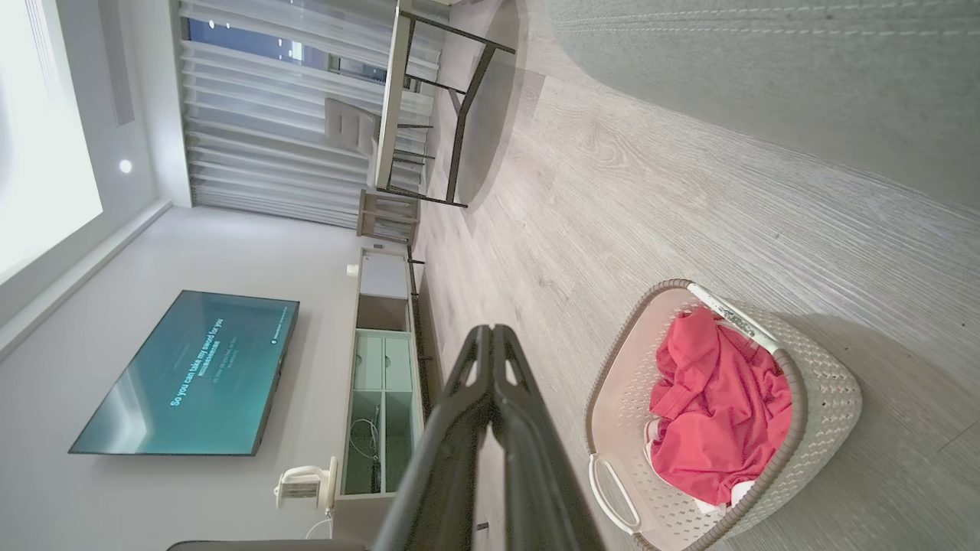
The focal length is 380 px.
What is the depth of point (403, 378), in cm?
201.0
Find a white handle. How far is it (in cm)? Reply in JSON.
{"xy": [720, 304], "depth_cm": 36.0}
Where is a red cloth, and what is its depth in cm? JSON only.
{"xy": [720, 396], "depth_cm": 45.0}
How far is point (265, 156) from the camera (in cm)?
392.4
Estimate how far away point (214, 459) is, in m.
2.025
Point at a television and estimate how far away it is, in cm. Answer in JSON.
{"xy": [185, 404], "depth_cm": 213.2}
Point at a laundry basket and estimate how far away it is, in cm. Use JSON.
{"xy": [651, 510], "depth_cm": 47.0}
